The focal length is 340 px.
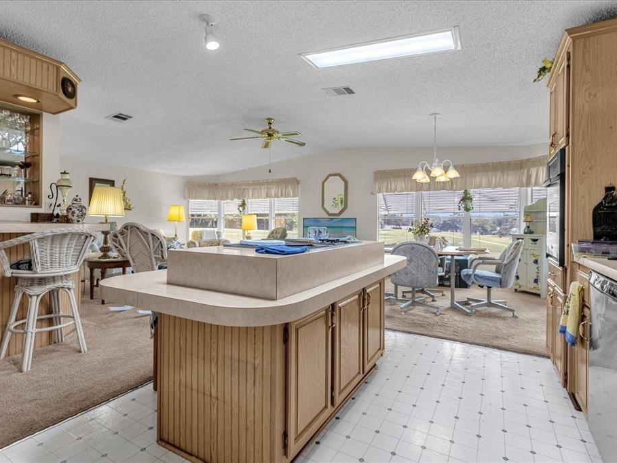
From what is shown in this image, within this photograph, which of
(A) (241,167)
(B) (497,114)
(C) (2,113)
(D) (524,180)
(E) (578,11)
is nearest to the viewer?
(E) (578,11)

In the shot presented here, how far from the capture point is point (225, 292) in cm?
144

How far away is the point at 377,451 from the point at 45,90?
136 inches

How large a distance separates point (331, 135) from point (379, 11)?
11.6 ft

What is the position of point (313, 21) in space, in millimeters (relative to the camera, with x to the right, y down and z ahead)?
(35, -1469, 2408)

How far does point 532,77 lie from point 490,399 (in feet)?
9.05

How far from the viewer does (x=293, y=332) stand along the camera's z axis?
1.41 m

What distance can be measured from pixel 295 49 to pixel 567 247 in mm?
2414

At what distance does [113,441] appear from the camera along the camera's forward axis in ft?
5.67

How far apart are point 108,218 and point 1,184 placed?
402 centimetres

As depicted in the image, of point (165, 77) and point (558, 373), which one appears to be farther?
point (165, 77)

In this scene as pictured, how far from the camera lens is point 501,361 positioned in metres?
2.76

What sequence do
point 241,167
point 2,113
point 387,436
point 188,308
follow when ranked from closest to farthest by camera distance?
point 188,308 < point 387,436 < point 2,113 < point 241,167

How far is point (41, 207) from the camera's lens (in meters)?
3.20

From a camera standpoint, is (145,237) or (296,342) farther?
(145,237)

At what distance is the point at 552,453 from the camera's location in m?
1.65

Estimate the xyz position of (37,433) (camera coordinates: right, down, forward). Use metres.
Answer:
(-1.38, 1.03, 1.78)

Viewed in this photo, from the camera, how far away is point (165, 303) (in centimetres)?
134

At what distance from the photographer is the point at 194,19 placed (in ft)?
7.88

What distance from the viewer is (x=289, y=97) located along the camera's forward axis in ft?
12.9

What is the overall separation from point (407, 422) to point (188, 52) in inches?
123

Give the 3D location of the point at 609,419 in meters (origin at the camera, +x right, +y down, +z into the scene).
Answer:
(1.25, 0.78, 1.42)

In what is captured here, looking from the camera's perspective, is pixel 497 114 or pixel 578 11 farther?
pixel 497 114
